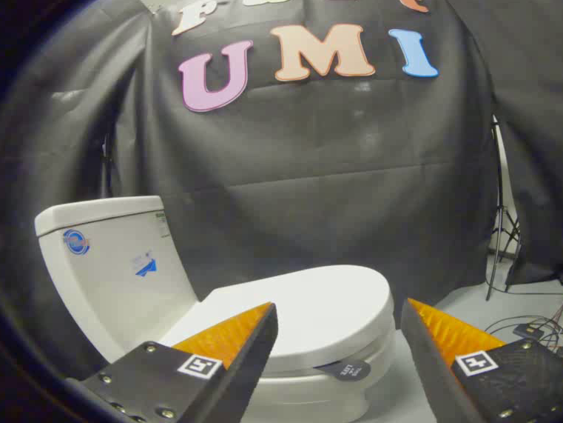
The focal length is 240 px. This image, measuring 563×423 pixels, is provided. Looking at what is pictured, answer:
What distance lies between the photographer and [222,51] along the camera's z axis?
0.757m

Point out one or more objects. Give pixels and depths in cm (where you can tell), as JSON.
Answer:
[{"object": "pale floor", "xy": [396, 412]}, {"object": "bowl", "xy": [314, 397]}, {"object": "light stand", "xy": [504, 225], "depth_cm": 82.6}, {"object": "small dark round tag", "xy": [351, 370]}]

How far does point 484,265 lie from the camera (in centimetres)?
82.2

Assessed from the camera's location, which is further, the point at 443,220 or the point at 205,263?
the point at 205,263

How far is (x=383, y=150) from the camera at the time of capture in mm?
726

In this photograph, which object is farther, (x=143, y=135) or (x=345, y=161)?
(x=143, y=135)

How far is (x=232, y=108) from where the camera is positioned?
79.0 centimetres

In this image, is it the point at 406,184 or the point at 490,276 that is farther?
the point at 490,276

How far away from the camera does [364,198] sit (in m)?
0.741

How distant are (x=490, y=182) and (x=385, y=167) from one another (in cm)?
50.0

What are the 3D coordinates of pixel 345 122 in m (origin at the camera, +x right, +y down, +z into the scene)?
(0.198, -0.343, 0.743)

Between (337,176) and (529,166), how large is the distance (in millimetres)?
893

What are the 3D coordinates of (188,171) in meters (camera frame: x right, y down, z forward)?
(-0.347, -0.162, 0.833)

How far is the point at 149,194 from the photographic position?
86.4cm

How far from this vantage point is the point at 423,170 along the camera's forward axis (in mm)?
703

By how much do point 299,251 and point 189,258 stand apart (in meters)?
0.418

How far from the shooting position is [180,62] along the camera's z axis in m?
0.805

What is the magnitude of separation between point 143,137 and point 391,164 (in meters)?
0.967
